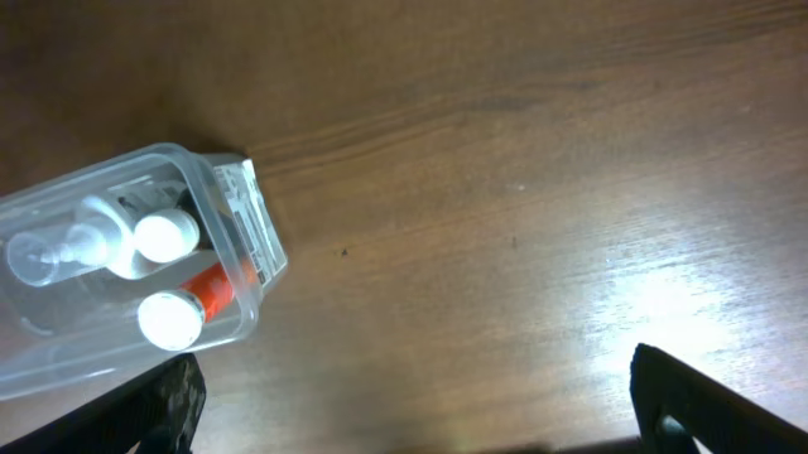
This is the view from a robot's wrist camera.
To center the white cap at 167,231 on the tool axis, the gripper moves 5.3 inches left and 1.1 inches down.
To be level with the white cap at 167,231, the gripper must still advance 5.5 inches.
